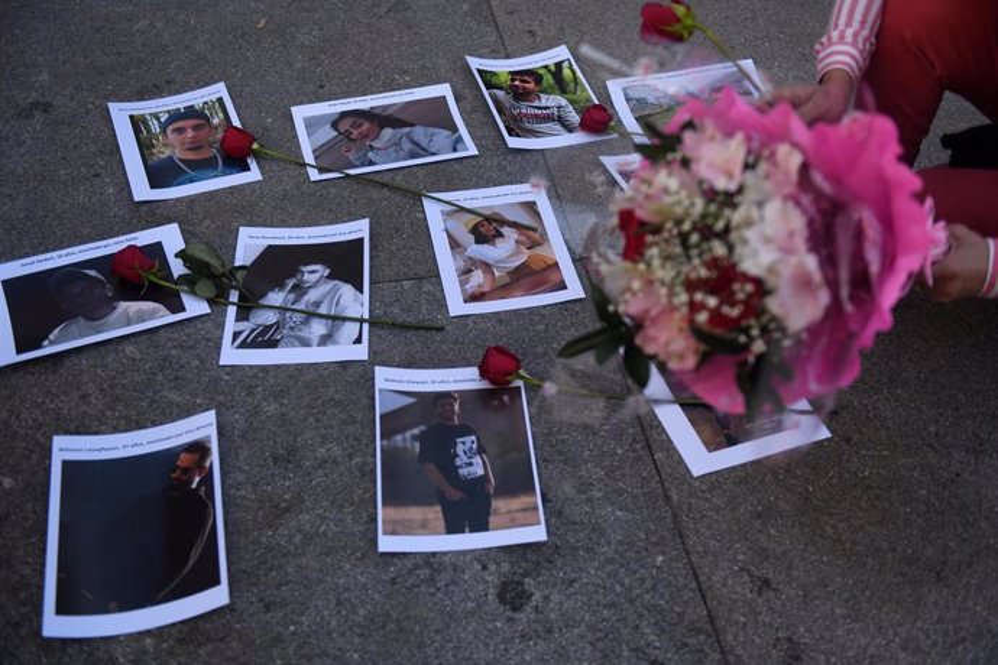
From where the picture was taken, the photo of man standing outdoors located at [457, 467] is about 173.0 centimeters away.
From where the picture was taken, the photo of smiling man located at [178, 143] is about 211.7 centimeters away.
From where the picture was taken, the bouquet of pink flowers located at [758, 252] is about 124.4 centimeters away.
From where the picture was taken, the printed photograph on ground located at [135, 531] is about 166.3 centimeters away.
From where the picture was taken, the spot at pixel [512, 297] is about 192.3 centimeters away.
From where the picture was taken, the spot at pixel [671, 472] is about 174.5 centimeters away.
